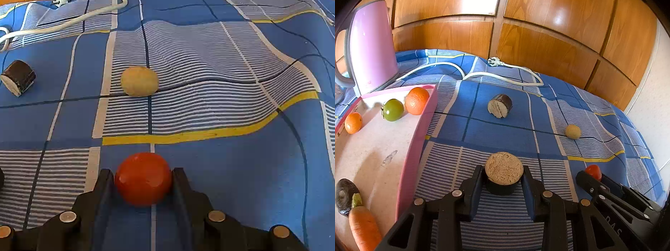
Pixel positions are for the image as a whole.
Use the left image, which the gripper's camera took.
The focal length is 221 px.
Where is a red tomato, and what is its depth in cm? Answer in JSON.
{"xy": [143, 176], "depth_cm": 10.5}
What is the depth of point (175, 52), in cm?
20.3
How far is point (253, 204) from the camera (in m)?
0.101
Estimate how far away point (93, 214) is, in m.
0.080
